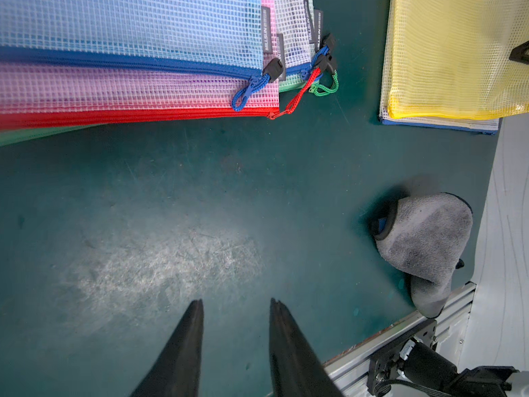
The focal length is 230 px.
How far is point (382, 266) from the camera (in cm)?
33.6
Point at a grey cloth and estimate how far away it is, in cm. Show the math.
Location: (424, 236)
Edge pixels: (397, 269), (472, 217)
Apparent size = √((472 − 397)² + (269 − 217)²) = 91 px
Actual size ≈ 12.6 cm
Depth = focal length × actual size / apparent size = 230 × 12.6 / 91 = 31.8 cm
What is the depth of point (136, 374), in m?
0.19
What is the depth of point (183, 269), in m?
0.19
